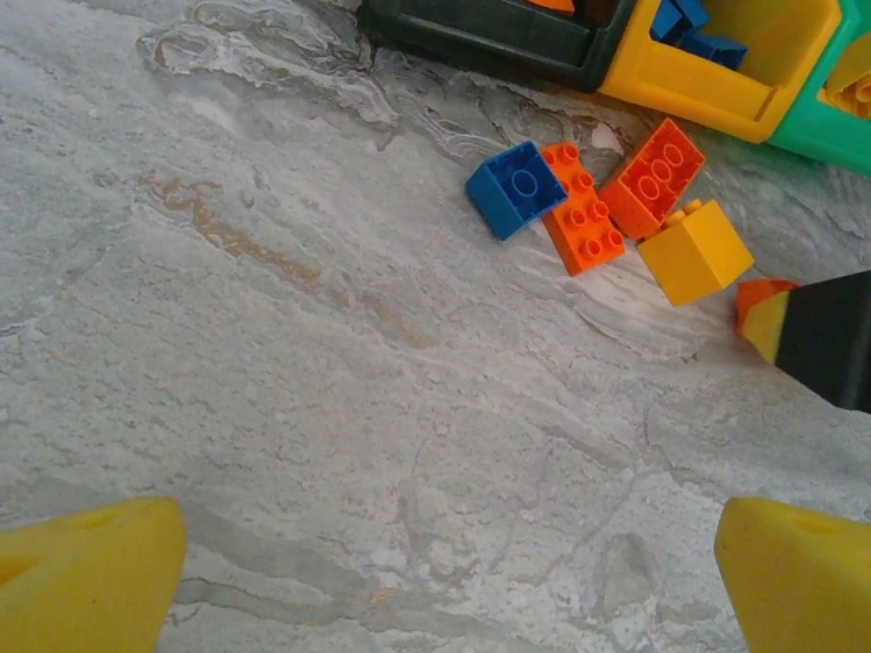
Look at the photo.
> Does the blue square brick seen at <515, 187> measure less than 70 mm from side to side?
yes
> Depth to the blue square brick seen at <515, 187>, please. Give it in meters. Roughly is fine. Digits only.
0.23
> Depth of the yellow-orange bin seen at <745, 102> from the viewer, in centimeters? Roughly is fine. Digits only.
29
